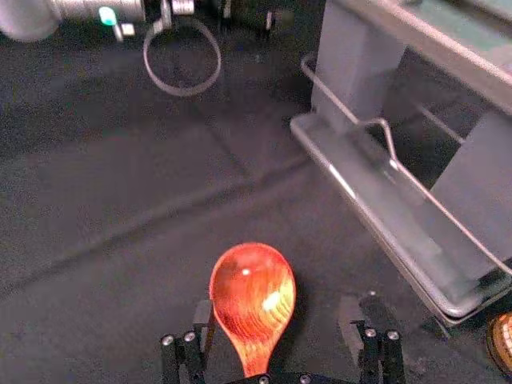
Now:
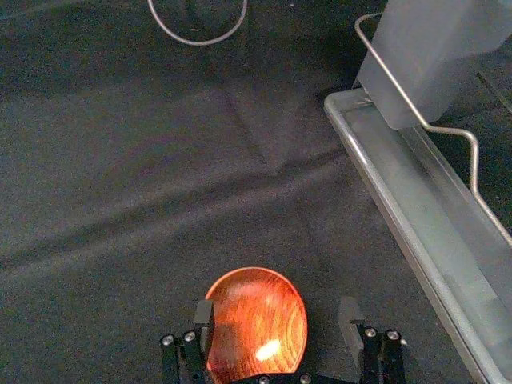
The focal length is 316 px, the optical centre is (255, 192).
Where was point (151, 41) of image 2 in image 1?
[148, 97]
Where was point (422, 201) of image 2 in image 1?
[376, 187]
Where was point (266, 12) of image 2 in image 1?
[237, 66]
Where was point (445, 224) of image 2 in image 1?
[396, 202]
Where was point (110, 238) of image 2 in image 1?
[128, 246]
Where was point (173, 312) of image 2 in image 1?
[184, 295]
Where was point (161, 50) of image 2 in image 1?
[156, 103]
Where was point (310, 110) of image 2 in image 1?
[279, 133]
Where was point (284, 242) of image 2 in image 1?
[269, 232]
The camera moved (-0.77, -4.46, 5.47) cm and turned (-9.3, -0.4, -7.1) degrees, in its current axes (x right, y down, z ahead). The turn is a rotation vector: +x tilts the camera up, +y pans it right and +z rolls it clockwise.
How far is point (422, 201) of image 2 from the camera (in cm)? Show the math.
In image 1: (376, 187)
Lens distortion: small
Without the rotation = (376, 187) rotated by (9.3, 0.4, 7.1) degrees = (383, 151)
Parallax in y = 151 - 201 = -50 px
Pixels from centre = 151 - 192 = -41 px
Depth = (focal length * move down - pixels from centre * move ahead) / parallax = (316 * (-4.46) - (-41) * 5.47) / (-50) = (-1409.36 - (-224.27)) / (-50) = -1185.09 / (-50) = 23.7 cm
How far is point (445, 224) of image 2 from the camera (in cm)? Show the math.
In image 1: (396, 202)
Lens distortion: small
Without the rotation = (396, 202) rotated by (9.3, 0.4, 7.1) degrees = (400, 168)
Parallax in y = 168 - 224 = -56 px
Pixels from centre = 168 - 192 = -24 px
Depth = (focal length * move down - pixels from centre * move ahead) / parallax = (316 * (-4.46) - (-24) * 5.47) / (-56) = (-1409.36 - (-131.28)) / (-56) = -1278.08 / (-56) = 22.8 cm
